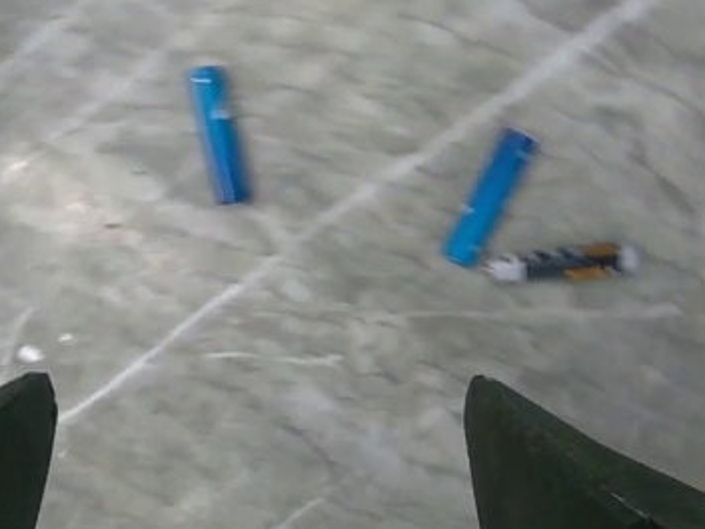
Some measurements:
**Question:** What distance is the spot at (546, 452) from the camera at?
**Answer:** The distance from the camera to the spot at (546, 452) is 10.4 cm.

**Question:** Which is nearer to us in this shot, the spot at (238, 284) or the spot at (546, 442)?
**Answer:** Looking at the spot at (238, 284) and the spot at (546, 442), what sits nearer the lens is the spot at (546, 442).

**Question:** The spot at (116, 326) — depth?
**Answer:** In this image, the depth of the spot at (116, 326) is roughly 26.5 cm.

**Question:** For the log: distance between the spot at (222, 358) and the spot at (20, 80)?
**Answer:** The 3D distance between the spot at (222, 358) and the spot at (20, 80) comes to 11.5 cm.

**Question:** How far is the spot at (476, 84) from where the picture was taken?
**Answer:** The scene depth at the spot at (476, 84) is 24.5 cm.

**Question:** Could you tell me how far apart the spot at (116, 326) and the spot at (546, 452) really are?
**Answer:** As the crow flies, the spot at (116, 326) to the spot at (546, 452) is 19.3 cm.

